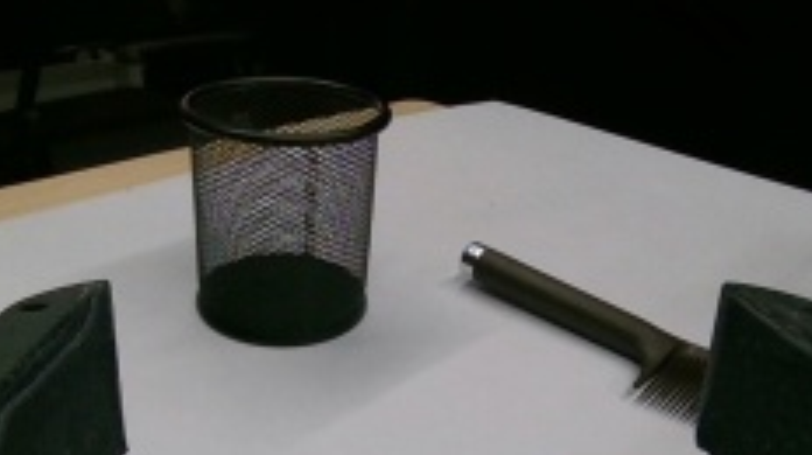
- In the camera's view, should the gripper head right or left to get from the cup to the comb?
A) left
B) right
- B
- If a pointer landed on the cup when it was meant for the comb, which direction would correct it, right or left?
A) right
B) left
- A
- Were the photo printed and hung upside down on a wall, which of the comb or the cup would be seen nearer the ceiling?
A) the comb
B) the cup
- A
